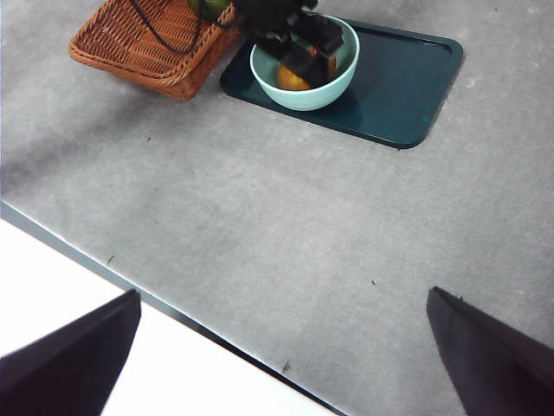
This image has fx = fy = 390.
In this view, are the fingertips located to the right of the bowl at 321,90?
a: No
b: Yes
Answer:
a
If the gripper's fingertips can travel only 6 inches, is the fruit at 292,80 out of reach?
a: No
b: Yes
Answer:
b
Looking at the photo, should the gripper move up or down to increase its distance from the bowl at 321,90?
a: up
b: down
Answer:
b
